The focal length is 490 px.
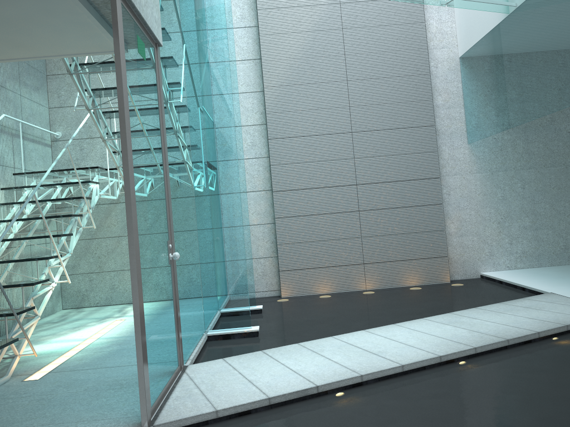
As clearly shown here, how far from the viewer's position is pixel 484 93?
5457mm

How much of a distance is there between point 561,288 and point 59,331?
4.68 metres

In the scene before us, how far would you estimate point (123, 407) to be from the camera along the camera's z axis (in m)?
2.49

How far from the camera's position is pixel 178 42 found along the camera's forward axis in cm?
392

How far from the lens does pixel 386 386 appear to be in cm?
264

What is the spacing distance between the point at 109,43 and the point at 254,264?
3.53 m

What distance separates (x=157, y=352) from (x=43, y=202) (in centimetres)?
254

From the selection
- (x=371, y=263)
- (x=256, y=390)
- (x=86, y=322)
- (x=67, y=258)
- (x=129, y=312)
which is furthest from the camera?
(x=371, y=263)

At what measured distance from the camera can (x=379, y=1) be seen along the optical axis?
5889 millimetres

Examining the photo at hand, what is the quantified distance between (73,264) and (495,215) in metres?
5.12

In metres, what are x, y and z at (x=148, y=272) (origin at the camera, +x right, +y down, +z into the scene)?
(-0.69, 0.38, 2.48)

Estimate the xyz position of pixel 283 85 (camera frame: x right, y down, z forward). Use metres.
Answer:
(-0.02, -1.32, 5.84)

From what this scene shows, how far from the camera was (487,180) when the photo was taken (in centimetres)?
602

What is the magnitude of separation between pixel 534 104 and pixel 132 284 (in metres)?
3.89

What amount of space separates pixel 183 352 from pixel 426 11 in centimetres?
502

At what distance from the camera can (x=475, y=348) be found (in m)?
2.99

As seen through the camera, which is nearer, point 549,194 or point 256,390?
point 256,390

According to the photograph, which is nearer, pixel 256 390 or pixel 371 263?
pixel 256 390

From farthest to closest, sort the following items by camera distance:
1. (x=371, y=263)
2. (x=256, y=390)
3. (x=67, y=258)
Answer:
(x=371, y=263) → (x=67, y=258) → (x=256, y=390)

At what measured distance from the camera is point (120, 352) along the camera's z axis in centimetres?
362

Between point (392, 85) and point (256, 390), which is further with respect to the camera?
point (392, 85)

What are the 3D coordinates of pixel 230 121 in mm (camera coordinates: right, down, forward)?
(-450, -622, 4089)

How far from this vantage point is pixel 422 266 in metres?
5.78
